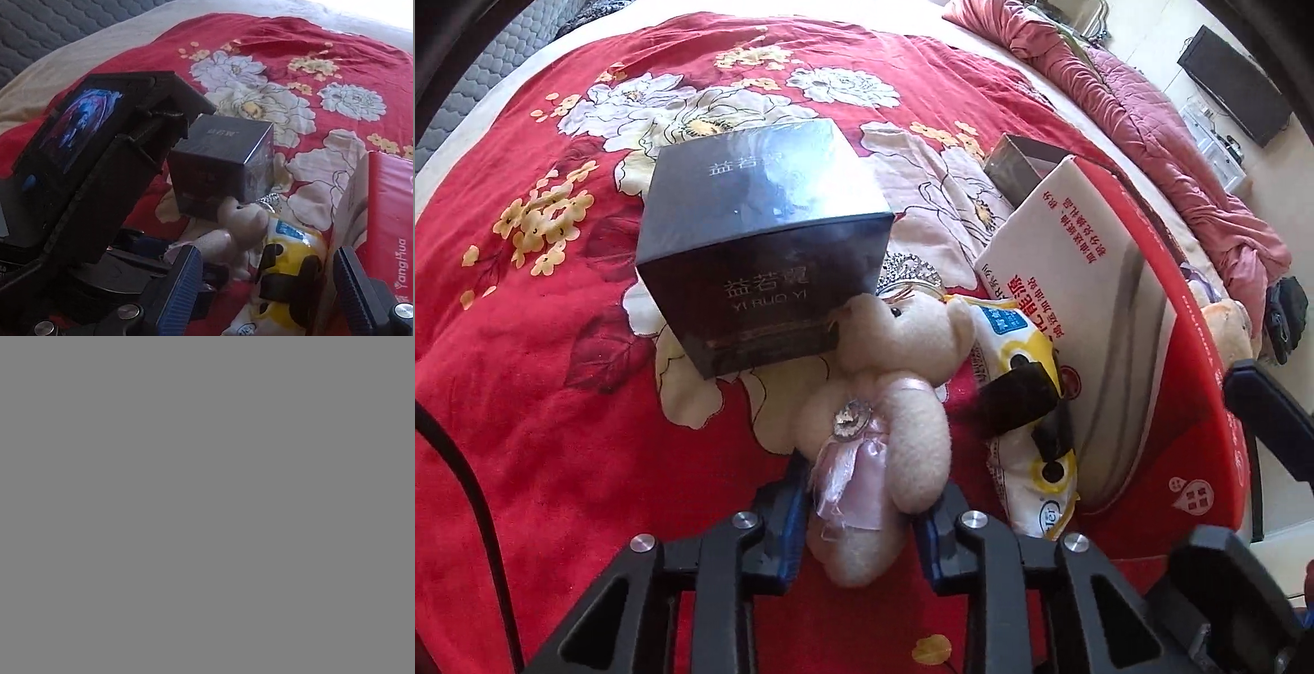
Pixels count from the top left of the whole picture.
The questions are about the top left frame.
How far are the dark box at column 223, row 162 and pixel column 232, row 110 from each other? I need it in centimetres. 17.3cm
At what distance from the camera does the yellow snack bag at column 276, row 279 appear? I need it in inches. 6.7in
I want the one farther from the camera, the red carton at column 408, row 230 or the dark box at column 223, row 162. the dark box
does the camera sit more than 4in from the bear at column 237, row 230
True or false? true
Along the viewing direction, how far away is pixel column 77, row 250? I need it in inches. 4.0in
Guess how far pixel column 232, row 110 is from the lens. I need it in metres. 0.389m
